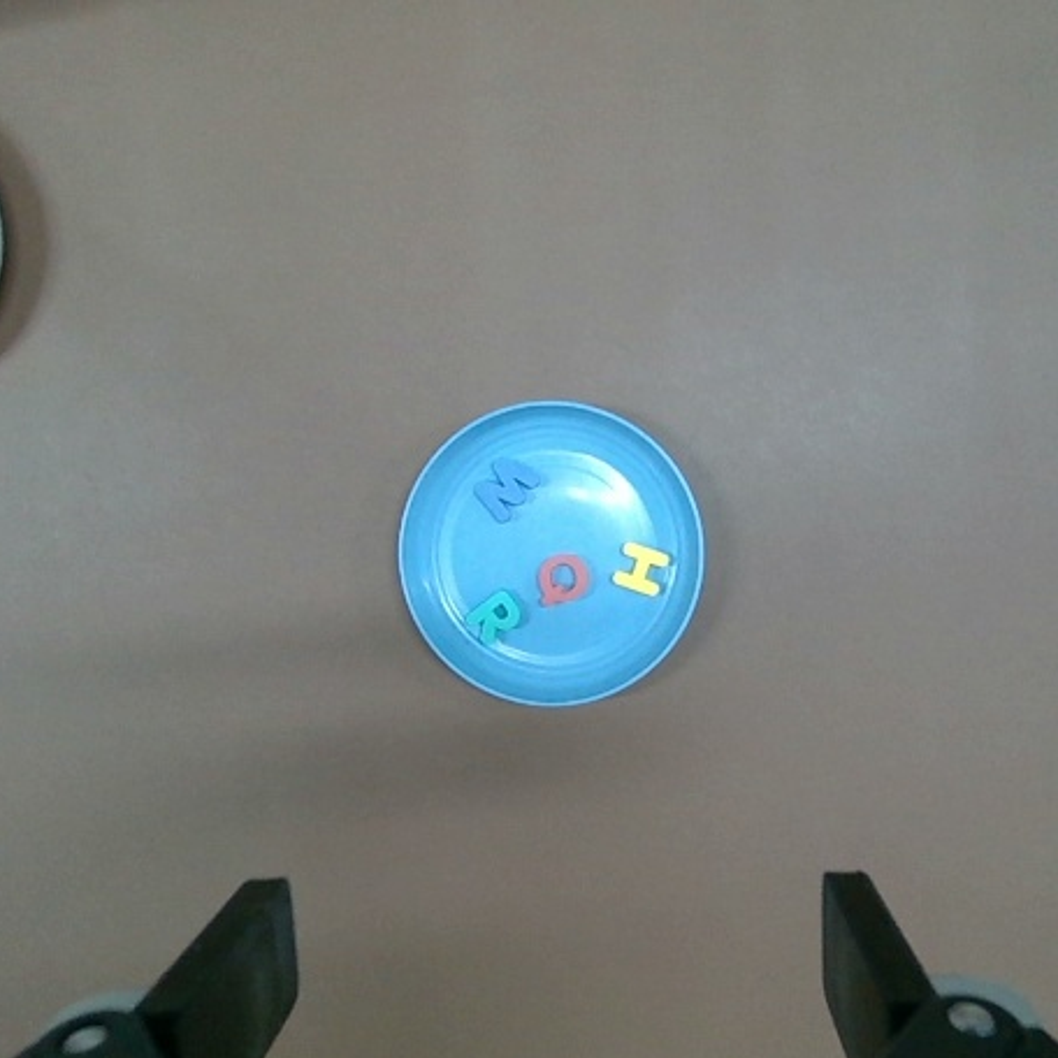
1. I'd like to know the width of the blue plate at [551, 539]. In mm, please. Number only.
197
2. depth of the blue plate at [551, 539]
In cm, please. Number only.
59.8
